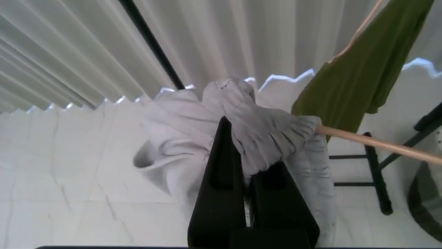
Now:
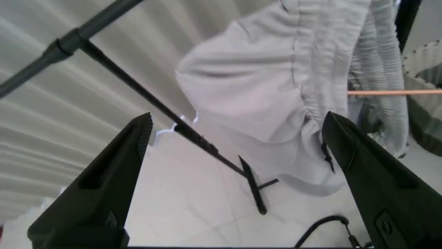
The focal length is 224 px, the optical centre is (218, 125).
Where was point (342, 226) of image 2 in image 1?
out of view
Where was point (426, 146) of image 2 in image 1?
[415, 215]
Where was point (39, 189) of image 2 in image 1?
[28, 97]
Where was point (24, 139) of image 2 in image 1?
[26, 44]
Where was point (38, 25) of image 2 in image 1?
out of view
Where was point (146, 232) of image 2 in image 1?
[116, 181]
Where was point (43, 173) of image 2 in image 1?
[36, 84]
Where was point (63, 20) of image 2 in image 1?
out of view
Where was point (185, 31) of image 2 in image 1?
out of view
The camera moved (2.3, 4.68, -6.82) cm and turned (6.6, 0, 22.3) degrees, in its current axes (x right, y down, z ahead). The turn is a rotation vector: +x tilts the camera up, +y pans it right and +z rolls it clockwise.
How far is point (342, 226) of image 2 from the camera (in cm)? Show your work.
In image 1: out of view, so can't triangulate
Depth ≈ 103.3 cm
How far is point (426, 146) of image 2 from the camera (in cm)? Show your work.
In image 1: (415, 215)
Lens distortion: small
Without the rotation = (415, 215) rotated by (-6.6, 0, -22.3) degrees = (447, 159)
Shift in x = 447 - 426 = 21 px
Pixels from centre = 447 - 218 = 229 px
Depth = (focal length * move right - pixels from centre * move ahead) / shift = (224 * 2.3 - 229 * (-6.82)) / 21 = (515.2 - (-1561.78)) / 21 = 2076.98 / 21 = 98.9 cm
